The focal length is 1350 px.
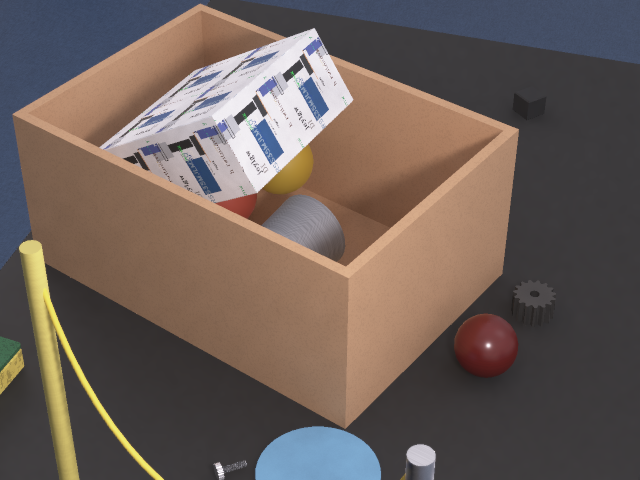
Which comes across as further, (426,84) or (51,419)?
(426,84)

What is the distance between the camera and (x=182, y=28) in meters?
1.37

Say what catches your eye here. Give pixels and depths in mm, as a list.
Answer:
- box (237, 119): 1146 mm

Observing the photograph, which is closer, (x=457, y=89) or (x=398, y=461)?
(x=398, y=461)

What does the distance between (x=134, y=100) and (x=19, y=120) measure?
154 millimetres

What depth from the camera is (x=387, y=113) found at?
50.79 inches

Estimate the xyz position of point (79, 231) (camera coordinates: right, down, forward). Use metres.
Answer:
(-0.225, -0.008, 1.260)

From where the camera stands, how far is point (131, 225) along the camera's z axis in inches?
47.27

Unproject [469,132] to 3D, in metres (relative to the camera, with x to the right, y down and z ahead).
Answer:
(0.137, -0.099, 1.238)

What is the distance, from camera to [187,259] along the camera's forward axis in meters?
1.17

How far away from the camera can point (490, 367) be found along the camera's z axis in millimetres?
1175

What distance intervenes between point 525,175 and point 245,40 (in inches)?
13.20

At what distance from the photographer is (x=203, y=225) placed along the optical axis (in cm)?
113.3

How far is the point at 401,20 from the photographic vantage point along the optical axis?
124.99 inches

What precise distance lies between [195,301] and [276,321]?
0.317 feet

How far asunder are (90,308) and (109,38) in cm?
192.1

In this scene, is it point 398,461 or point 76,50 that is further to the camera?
point 76,50

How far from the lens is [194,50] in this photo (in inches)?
54.99
